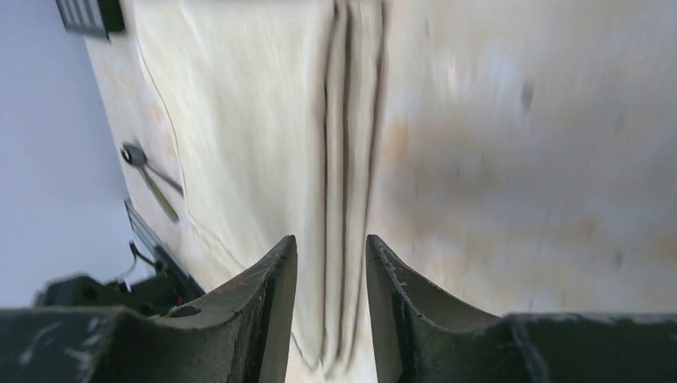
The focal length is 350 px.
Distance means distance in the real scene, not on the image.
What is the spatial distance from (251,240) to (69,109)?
57.4 cm

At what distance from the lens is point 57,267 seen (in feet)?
2.345

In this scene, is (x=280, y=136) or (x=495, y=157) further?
(x=280, y=136)

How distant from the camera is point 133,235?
79.5 centimetres

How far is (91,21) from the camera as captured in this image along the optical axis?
1.400ft

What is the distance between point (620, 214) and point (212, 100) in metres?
0.273

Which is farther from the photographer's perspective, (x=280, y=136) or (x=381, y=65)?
(x=280, y=136)

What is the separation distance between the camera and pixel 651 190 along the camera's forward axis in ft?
0.306

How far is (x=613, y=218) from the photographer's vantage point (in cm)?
10.2

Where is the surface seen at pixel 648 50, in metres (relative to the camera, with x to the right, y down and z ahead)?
(0.077, -0.035, 0.086)

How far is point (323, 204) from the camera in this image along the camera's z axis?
0.209 meters

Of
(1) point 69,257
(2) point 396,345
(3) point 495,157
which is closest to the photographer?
(2) point 396,345

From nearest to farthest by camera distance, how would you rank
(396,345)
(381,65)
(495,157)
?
1. (396,345)
2. (495,157)
3. (381,65)

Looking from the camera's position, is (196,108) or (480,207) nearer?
(480,207)

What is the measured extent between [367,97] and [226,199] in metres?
0.206

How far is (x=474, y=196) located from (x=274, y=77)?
0.137m

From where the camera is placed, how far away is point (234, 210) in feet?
1.043

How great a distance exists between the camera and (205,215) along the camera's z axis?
1.259 ft

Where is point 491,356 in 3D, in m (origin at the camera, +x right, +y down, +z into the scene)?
(0.017, 0.018, 0.037)

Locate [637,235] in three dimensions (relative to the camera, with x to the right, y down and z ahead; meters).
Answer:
(0.085, 0.012, 0.098)

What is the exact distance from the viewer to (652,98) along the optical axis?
0.088 metres

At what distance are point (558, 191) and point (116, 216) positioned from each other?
0.853 meters

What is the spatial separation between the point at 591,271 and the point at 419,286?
63 millimetres
